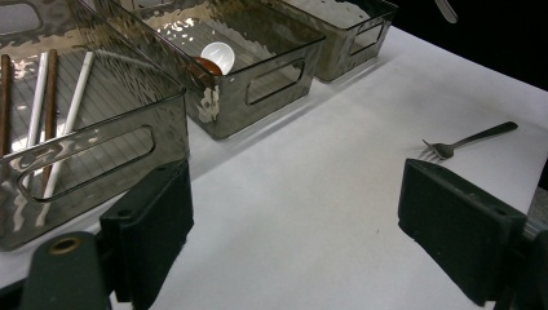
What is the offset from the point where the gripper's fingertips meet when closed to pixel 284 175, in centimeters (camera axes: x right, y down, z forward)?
(0.1, 1.3, 15.6)

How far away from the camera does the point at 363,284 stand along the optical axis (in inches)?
8.18

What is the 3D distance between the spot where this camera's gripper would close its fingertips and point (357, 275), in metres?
0.142

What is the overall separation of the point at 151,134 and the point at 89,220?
81mm

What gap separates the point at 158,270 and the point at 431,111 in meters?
0.397

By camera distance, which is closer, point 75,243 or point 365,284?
point 75,243

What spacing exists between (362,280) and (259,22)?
0.329 meters

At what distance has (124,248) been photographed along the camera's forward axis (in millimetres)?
63

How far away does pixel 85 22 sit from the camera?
317mm

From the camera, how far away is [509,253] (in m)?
0.063

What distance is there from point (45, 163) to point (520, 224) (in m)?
0.219

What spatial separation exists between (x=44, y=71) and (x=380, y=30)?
43.8cm

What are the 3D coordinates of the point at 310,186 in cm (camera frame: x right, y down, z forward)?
(3.6, 3.0, 26.3)

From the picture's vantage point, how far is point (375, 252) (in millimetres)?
227

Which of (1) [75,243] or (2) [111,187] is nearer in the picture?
(1) [75,243]

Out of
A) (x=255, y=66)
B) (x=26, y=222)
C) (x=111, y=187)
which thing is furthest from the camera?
(x=255, y=66)

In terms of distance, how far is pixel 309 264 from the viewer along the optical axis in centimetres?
21.3

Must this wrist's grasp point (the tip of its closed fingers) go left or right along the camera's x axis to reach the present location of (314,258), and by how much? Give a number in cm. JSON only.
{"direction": "right", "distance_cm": 2.2}

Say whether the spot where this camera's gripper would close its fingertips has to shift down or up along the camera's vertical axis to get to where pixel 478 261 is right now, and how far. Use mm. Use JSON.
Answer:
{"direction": "down", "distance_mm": 20}

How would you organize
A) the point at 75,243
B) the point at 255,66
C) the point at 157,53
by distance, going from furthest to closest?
the point at 157,53
the point at 255,66
the point at 75,243

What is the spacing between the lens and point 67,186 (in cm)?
22.6

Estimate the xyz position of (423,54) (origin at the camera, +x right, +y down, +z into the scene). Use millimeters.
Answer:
(266, -177, 491)

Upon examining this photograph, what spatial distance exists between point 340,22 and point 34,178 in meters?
0.474

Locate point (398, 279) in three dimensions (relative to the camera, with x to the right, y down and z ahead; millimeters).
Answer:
(97, 96, 214)

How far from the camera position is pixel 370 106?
36.4cm

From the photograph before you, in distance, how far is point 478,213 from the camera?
6.8cm

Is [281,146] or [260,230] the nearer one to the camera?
[260,230]
